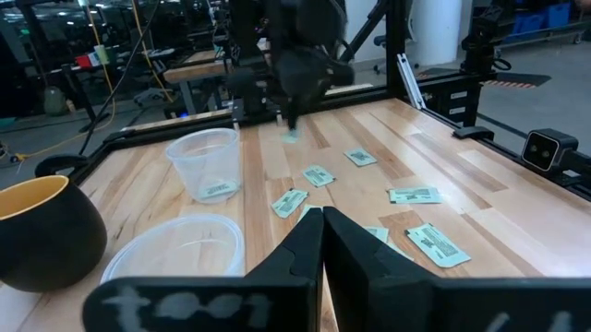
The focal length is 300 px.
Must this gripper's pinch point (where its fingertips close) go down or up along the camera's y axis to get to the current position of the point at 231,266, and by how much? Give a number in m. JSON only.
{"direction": "down", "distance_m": 0.051}

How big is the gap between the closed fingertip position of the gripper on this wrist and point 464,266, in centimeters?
24.5

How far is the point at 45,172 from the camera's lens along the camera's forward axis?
587 mm

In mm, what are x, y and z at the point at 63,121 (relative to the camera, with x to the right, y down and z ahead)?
(-3261, -662, 4117)

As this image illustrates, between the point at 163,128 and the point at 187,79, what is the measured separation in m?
1.20

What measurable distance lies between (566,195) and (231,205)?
430 mm

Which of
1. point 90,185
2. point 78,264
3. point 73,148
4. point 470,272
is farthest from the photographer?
point 73,148

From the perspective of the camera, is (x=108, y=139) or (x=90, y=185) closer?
(x=90, y=185)

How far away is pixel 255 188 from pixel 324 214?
383 mm

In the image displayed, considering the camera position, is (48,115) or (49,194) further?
(48,115)

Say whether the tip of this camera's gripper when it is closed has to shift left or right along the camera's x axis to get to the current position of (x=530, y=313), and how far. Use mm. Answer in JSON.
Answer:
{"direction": "right", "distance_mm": 19}

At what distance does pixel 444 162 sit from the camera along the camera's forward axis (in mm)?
461

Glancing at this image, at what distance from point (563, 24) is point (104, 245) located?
6130 millimetres

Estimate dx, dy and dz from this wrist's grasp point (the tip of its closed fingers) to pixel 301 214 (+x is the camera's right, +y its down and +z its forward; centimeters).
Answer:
(-0.5, 4.1, 28.7)

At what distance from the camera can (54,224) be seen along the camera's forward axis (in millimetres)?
299

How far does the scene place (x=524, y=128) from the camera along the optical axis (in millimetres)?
2363

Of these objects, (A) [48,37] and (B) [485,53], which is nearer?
(B) [485,53]

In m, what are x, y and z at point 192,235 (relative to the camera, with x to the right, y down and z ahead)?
(-0.098, 0.063, 0.279)

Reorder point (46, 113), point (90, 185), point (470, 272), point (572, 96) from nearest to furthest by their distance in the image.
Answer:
point (470, 272) < point (90, 185) < point (572, 96) < point (46, 113)

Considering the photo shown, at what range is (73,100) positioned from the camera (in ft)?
13.09

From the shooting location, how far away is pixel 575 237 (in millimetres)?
298

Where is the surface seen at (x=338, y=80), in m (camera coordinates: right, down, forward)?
(0.061, -0.131, 0.443)

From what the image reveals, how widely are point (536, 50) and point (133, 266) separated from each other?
20.002ft

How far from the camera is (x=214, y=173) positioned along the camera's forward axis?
42.3cm

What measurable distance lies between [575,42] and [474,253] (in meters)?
6.34

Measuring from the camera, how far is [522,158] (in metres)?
0.42

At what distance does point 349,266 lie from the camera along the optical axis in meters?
0.07
